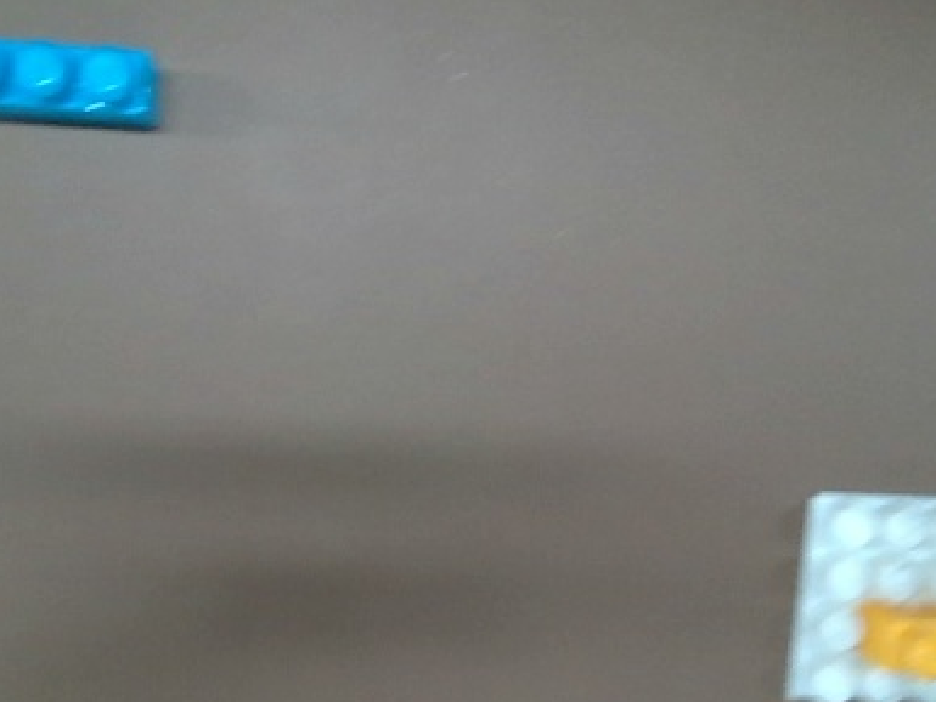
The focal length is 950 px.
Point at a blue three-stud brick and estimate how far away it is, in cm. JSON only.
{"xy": [100, 86], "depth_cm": 45.8}
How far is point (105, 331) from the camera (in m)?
0.516
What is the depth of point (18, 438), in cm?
52.2
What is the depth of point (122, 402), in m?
0.522
